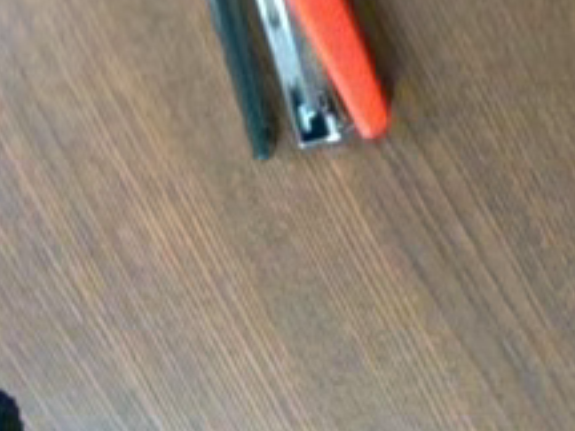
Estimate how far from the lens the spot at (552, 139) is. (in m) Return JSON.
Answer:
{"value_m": 0.286}
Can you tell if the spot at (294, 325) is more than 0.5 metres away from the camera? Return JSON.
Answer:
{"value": false}
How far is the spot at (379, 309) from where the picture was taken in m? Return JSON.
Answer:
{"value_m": 0.302}
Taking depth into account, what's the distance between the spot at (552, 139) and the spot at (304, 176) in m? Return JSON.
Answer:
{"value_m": 0.085}
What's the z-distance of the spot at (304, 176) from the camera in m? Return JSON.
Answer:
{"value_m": 0.296}
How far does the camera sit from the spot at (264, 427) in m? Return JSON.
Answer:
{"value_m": 0.313}
